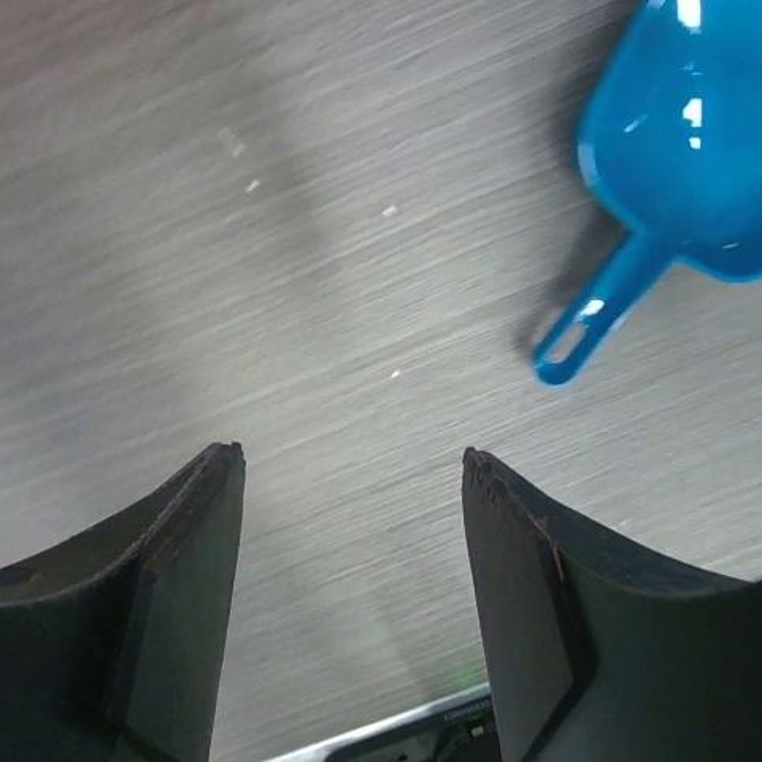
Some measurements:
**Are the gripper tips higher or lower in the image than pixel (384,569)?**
Higher

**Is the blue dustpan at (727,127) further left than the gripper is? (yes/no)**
No

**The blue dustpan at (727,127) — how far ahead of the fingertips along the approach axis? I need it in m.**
Around 0.157 m

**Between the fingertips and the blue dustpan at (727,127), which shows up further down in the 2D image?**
The fingertips

